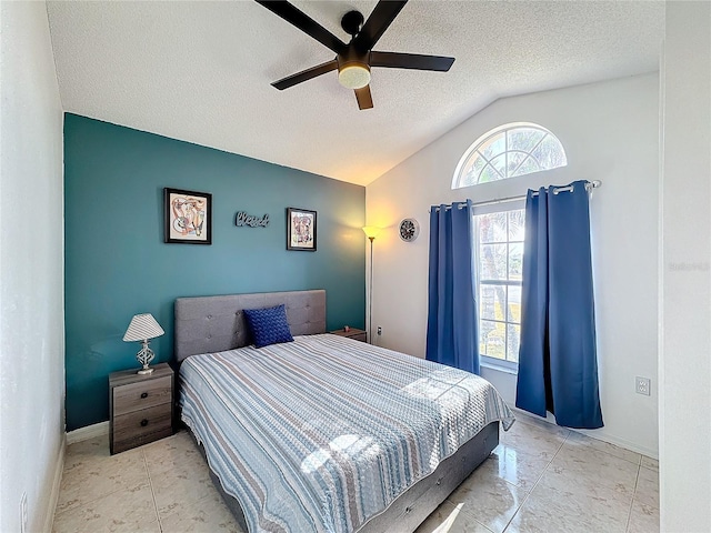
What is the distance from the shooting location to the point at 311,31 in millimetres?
1406

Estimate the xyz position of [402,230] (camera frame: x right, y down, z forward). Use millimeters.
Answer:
(615, -470, 3818)

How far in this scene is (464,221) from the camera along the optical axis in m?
3.13

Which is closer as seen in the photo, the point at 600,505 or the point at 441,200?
the point at 600,505

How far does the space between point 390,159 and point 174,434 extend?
361cm

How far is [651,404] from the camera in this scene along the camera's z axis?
2182 millimetres

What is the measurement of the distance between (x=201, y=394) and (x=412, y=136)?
125 inches

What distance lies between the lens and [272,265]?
11.2ft

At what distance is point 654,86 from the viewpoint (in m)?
2.13

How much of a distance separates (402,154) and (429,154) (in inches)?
13.2

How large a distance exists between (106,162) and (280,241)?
1.67 metres

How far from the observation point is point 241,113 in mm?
2506

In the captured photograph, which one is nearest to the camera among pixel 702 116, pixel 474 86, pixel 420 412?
pixel 702 116

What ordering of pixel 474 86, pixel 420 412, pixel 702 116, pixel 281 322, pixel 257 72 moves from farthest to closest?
pixel 281 322, pixel 474 86, pixel 257 72, pixel 420 412, pixel 702 116

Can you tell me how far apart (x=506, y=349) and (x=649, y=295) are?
123 centimetres

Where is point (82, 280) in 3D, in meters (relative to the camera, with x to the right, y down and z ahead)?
(-2.16, 0.11, 2.32)

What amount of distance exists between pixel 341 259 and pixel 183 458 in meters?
2.67

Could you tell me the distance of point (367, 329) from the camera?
4367 mm

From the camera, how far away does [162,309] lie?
2.68 meters

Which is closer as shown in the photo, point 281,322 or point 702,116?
point 702,116

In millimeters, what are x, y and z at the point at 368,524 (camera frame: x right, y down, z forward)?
(55, 1117, 1269)

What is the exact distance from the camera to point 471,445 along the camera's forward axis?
1.89m

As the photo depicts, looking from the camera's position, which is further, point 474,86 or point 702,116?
point 474,86
